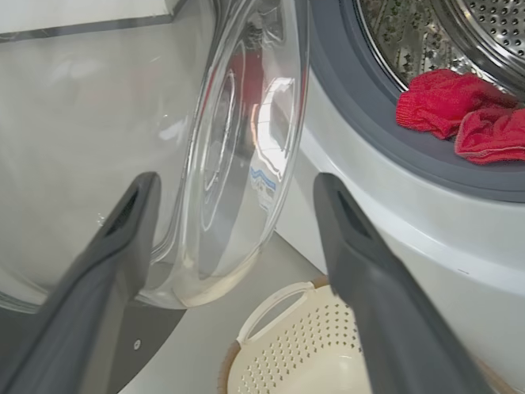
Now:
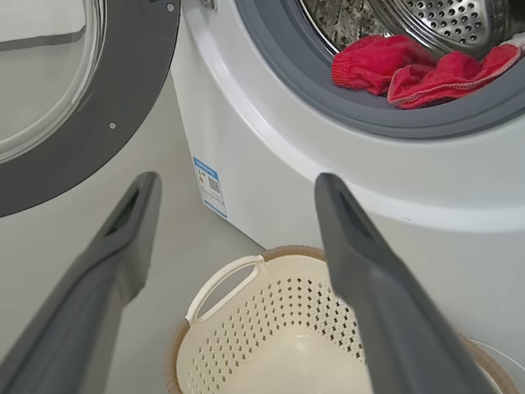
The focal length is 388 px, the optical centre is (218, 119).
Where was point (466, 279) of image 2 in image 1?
[521, 338]
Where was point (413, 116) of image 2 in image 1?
[482, 176]
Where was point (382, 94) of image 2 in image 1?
[448, 139]
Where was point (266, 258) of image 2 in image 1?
[316, 285]
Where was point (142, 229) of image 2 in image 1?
on the gripper
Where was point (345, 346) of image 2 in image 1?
hidden
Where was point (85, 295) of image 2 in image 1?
on the gripper
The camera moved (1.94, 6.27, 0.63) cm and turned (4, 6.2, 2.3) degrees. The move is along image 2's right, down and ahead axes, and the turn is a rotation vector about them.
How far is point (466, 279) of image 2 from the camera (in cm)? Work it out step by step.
In image 1: (521, 338)
Lens distortion: too large to triangulate
Depth by eye ≈ 32.3 cm
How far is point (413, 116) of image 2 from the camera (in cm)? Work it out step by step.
In image 1: (482, 176)
Lens distortion: small
With the camera's turn undone = (482, 176) rotated by (-4, -6.2, -2.3) degrees = (430, 190)
Parallax in y = 190 − 116 = 74 px
Pixels from centre = 190 − 119 = 71 px
Depth = (focal length × move down − pixels from centre × move ahead) / parallax = (388 × 6.27 − 71 × 0.63) / 74 = (2432.76 − 44.73) / 74 = 2388.03 / 74 = 32.3 cm
